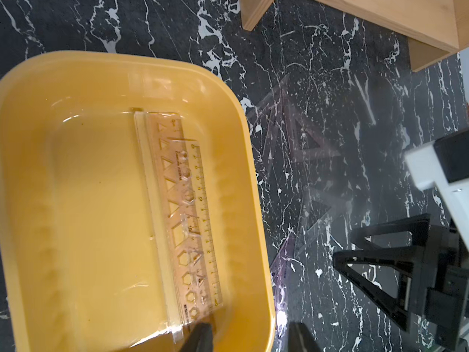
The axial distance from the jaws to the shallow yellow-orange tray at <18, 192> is 8.1 cm.
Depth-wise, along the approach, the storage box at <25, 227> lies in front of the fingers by 7.2 cm.
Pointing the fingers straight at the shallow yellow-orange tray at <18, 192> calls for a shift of 14.9 cm to the left and 1.7 cm up.
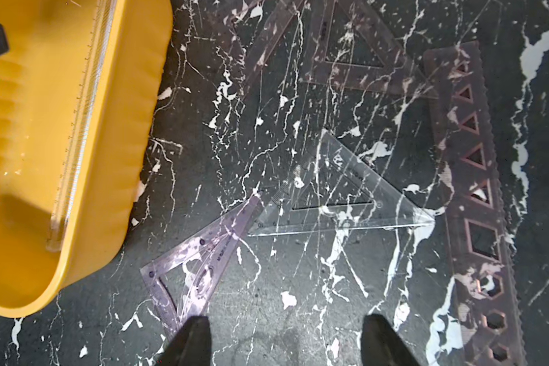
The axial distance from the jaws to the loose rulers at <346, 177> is 12.5 cm.
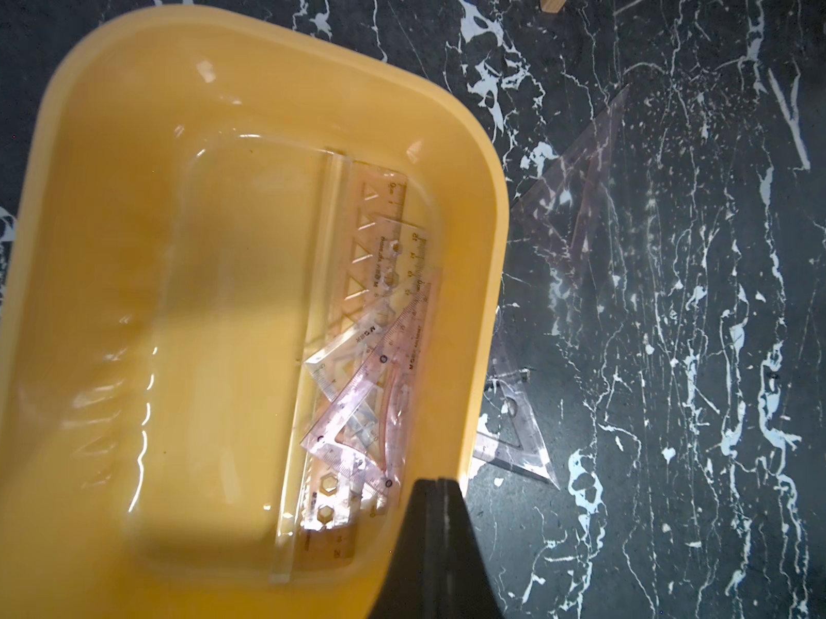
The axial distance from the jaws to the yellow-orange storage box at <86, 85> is 6.9 cm.
